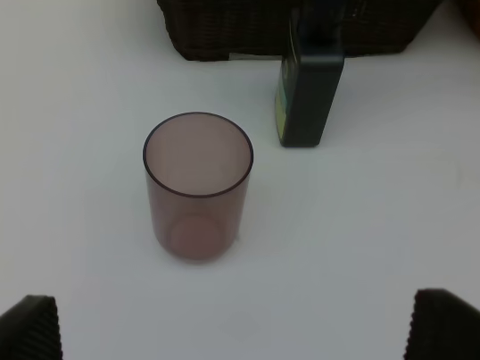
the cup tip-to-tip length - 0.108 m
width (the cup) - 0.066 m
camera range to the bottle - 0.406 m
